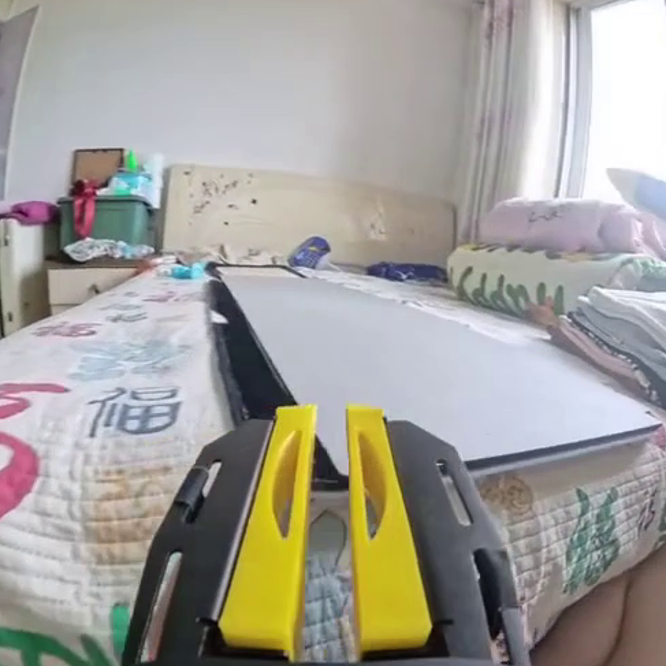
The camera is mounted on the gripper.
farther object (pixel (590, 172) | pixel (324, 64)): pixel (324, 64)
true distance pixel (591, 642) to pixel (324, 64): 4.23 metres
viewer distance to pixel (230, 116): 3.18 metres
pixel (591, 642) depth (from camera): 0.49 metres
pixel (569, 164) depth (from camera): 2.84 metres
